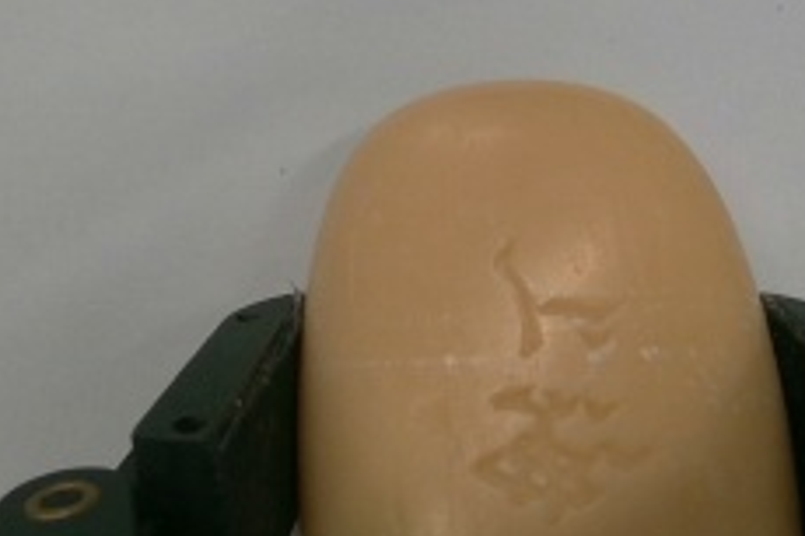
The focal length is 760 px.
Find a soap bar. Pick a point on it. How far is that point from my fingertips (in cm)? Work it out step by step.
Where the fingertips would meet: at (516, 355), depth ~ 11.4 cm
Soap bar: at (551, 534), depth ~ 6.8 cm
Forward = object depth - fingertip depth = 6.8 - 11.4 = -4.6 cm
Right of the fingertips ~ -0.1 cm
Down from the fingertips ~ 1.3 cm
Total distance = sqrt(forward**2 + right**2 + down**2) = sqrt((-4.6)**2 + (-0.1)**2 + 1.3**2) = 4.8 cm
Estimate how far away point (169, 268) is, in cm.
11.6
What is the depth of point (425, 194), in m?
0.086
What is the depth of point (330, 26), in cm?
13.3
